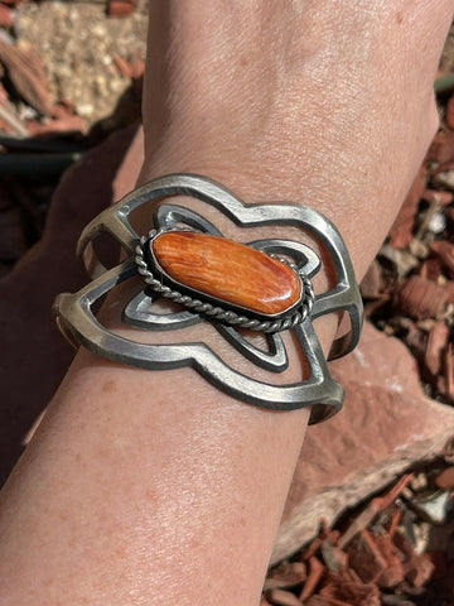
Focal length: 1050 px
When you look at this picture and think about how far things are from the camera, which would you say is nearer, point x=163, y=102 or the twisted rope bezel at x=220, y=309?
twisted rope bezel at x=220, y=309

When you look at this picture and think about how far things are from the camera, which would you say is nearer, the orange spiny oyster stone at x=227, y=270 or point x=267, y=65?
orange spiny oyster stone at x=227, y=270

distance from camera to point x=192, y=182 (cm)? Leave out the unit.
23.4

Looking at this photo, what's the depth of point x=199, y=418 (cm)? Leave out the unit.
21.6

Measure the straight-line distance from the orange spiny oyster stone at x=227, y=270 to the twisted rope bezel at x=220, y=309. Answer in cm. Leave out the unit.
0.8

